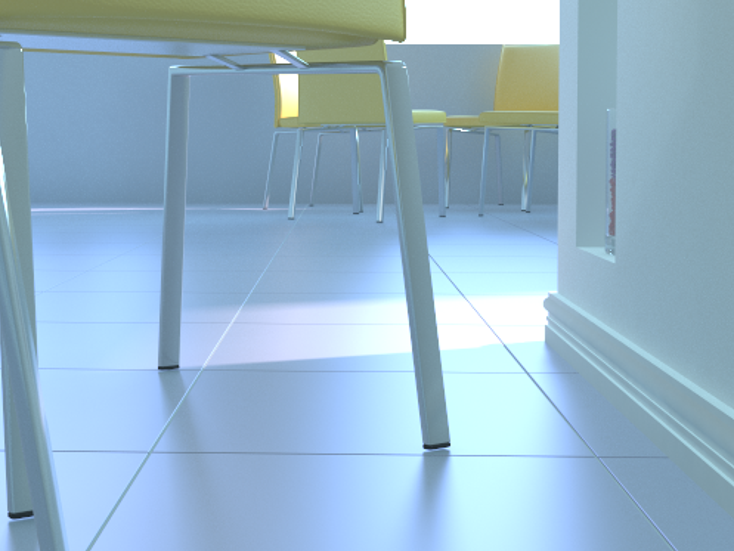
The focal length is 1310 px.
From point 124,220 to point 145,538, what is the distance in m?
3.65

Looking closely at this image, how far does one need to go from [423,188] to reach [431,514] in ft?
16.5

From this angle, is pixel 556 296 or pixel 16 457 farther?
pixel 556 296

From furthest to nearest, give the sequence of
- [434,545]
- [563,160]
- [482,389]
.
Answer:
[563,160]
[482,389]
[434,545]

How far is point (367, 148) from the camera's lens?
585cm

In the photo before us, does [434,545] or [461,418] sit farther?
[461,418]

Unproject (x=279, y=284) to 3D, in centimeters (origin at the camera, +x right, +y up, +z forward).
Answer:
(-16, -2, 235)

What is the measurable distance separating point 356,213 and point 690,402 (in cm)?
394

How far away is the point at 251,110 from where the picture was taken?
583 centimetres

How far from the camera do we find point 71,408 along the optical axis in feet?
3.98

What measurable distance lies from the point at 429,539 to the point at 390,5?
448 mm

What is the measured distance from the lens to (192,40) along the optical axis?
41.6 inches

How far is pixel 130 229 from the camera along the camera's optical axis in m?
3.90

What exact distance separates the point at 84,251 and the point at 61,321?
1260mm

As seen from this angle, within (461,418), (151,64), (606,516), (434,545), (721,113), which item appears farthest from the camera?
(151,64)

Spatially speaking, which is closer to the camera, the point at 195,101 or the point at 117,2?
the point at 117,2

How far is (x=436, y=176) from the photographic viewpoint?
587 cm

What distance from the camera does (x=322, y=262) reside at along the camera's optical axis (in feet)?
9.23

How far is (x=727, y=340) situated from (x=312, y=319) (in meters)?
0.98

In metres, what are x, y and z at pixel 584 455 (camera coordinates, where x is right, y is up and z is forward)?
(0.17, -0.14, 1.06)

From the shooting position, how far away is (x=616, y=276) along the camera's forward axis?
131 centimetres

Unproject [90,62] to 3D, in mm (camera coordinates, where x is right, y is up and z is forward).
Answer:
(-1242, 955, 5788)

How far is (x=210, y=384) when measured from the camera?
4.41 ft
